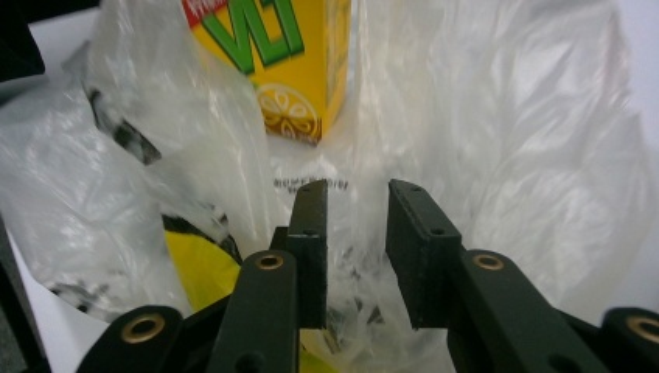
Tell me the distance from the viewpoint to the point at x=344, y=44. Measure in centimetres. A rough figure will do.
16 cm
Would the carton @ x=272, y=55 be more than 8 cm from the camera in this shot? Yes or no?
yes
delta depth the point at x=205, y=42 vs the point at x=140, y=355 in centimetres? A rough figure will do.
10 cm
